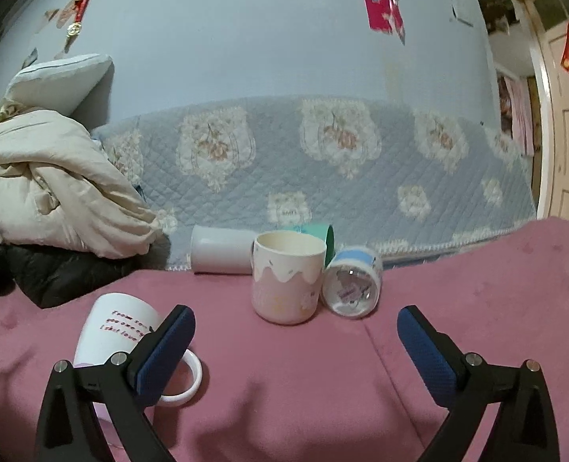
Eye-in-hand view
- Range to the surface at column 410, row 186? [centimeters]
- 50.9 cm
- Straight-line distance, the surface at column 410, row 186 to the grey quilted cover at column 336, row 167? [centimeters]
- 18.2 cm
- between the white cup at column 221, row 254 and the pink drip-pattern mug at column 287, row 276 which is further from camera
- the white cup
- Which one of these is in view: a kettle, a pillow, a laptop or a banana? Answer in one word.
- Pillow
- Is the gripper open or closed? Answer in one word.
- Open
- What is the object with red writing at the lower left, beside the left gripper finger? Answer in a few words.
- A white mug
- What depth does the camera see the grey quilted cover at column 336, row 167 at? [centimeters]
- 51.2 cm
